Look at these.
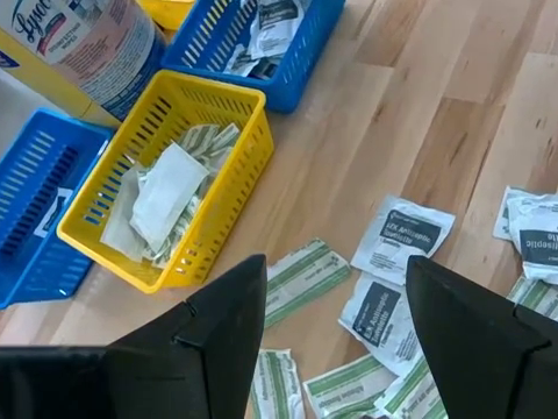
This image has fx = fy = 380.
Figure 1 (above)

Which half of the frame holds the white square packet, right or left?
right

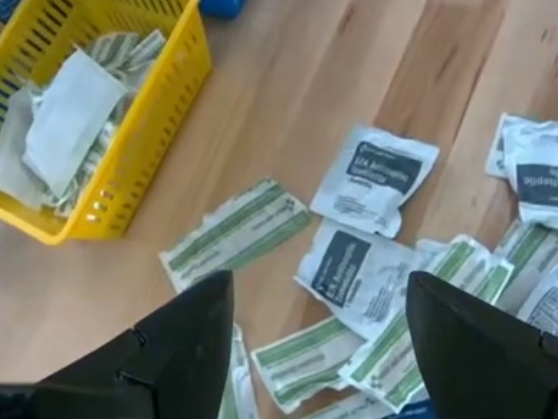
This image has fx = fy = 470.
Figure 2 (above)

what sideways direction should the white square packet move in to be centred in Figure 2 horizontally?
left

